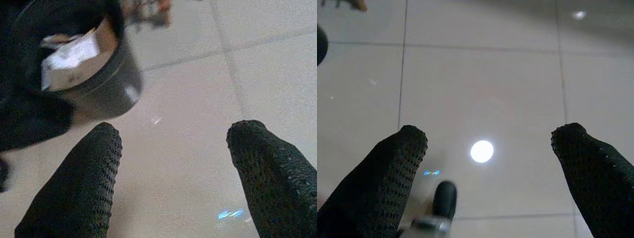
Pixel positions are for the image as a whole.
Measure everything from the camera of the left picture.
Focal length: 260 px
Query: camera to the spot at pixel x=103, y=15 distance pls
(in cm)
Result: I'd estimate 59 cm.
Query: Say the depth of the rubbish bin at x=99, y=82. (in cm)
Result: That's 50 cm.
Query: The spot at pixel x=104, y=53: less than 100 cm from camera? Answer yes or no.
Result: yes
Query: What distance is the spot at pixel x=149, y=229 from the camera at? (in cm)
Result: Roughly 65 cm from the viewpoint.
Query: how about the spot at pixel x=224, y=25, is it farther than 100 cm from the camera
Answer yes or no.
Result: no
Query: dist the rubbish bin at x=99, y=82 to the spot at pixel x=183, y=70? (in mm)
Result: 313 mm
